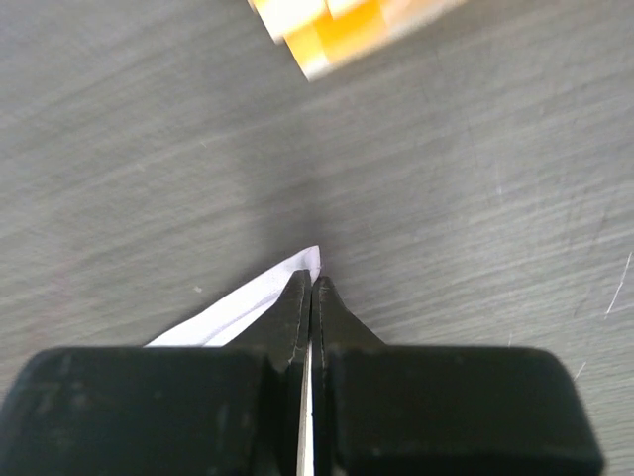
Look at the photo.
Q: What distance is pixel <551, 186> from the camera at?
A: about 0.160 m
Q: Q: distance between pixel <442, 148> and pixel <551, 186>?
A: about 0.048 m
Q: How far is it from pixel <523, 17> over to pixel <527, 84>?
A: about 0.025 m
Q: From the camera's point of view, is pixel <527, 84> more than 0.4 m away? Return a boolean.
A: false
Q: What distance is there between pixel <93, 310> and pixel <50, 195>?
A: about 0.062 m
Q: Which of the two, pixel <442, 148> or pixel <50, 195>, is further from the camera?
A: pixel <50, 195>
